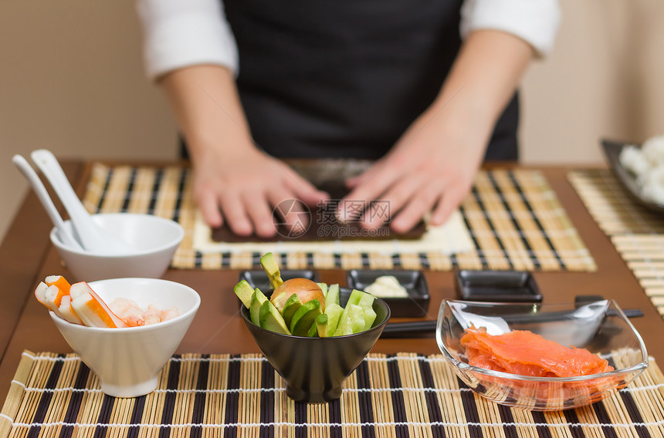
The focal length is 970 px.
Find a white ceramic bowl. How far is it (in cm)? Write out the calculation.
Location: (132, 345)
Edges: (93, 371), (188, 286)
Span in pixels = sqrt((188 - 93)^2 + (371 - 286)^2) = 127 px
Real span ≈ 9.0 cm
Distance = focal length * real span / span in pixels = 970 * 9.0 / 127 = 68.7 cm
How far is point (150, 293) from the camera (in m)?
0.73
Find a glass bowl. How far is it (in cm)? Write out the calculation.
Location: (552, 326)
Edges: (436, 340), (646, 358)
Span in pixels = sqrt((646 - 436)^2 + (358 - 340)^2) = 211 px
Real span ≈ 16.3 cm
Distance = focal length * real span / span in pixels = 970 * 16.3 / 211 = 74.9 cm
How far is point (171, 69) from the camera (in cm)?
114.5
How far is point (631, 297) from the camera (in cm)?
86.7
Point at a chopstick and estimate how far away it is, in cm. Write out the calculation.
Location: (431, 325)
Edges: (383, 331), (642, 311)
Span in pixels = sqrt((642 - 383)^2 + (331 - 311)^2) = 260 px
Real span ≈ 21.0 cm
Distance = focal length * real span / span in pixels = 970 * 21.0 / 260 = 78.3 cm
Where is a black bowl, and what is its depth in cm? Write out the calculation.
Location: (317, 355)
Edges: (272, 365), (377, 338)
Span in pixels = sqrt((377 - 272)^2 + (365 - 338)^2) = 108 px
Real span ≈ 7.5 cm
Distance = focal length * real span / span in pixels = 970 * 7.5 / 108 = 67.4 cm
